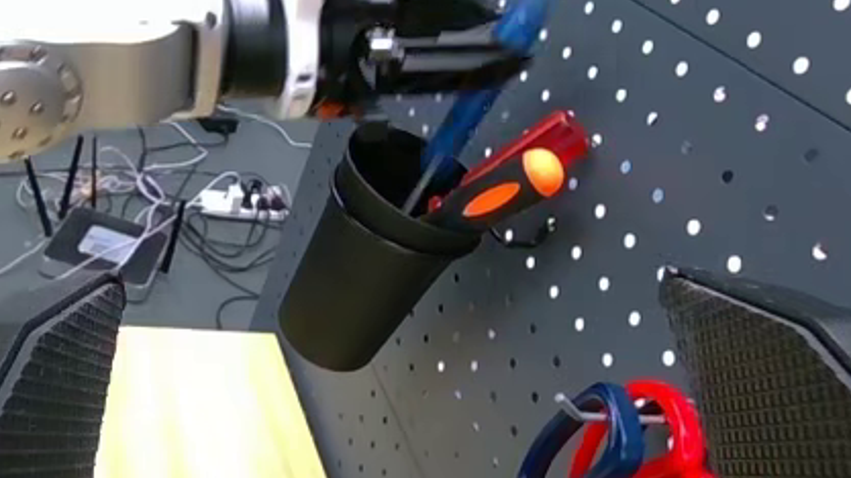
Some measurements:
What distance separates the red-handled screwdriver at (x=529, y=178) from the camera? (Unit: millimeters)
From the lens, the red-handled screwdriver at (x=529, y=178) is about 333 millimeters away.
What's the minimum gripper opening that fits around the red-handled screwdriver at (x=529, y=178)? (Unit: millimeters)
The real width of the red-handled screwdriver at (x=529, y=178) is roughly 21 millimeters.
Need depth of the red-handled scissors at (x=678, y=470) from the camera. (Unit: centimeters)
The distance between the lens and the red-handled scissors at (x=678, y=470) is 25.7 centimeters.
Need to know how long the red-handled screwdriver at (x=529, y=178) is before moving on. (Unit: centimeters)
The object referred to as the red-handled screwdriver at (x=529, y=178) is roughly 5.9 centimeters long.
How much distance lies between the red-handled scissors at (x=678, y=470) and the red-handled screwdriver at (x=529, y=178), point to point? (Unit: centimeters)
The red-handled scissors at (x=678, y=470) and the red-handled screwdriver at (x=529, y=178) are 12.7 centimeters apart.
